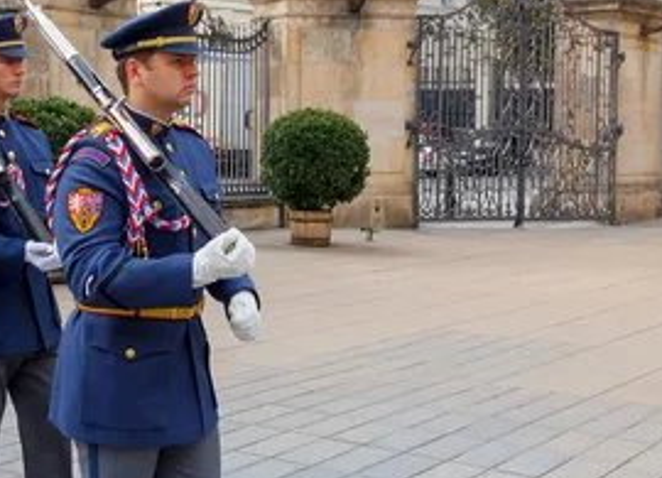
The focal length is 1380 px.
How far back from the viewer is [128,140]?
356 cm

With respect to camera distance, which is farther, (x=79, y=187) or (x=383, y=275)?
(x=383, y=275)

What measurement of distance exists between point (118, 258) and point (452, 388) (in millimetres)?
5352

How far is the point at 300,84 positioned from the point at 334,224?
2.03 m

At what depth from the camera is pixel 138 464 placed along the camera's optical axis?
11.6 ft

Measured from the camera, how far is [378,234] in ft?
62.6

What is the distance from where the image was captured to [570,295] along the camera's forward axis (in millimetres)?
13357

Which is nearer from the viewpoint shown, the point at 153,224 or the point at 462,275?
the point at 153,224

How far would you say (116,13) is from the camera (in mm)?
15471

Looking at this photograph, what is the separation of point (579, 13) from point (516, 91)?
2197mm

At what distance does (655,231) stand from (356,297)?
10.7 m

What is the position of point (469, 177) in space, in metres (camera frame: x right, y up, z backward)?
(2.10, 0.94, -21.42)

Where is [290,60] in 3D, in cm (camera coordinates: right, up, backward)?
(-56, 248, -1915)

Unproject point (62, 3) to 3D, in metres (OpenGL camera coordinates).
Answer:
(-2.93, 2.58, -14.90)

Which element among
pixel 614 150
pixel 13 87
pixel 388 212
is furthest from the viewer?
pixel 614 150

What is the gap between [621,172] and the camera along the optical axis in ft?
78.2

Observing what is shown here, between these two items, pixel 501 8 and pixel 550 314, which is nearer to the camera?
pixel 550 314

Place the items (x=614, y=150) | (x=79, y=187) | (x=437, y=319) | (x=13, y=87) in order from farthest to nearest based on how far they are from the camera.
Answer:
(x=614, y=150)
(x=437, y=319)
(x=13, y=87)
(x=79, y=187)

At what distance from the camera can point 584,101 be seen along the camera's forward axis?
23598 millimetres

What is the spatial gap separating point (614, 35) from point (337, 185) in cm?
860

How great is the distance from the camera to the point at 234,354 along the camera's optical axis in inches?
375

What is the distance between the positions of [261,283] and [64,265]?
9.94 m

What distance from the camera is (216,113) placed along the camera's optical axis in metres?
18.8
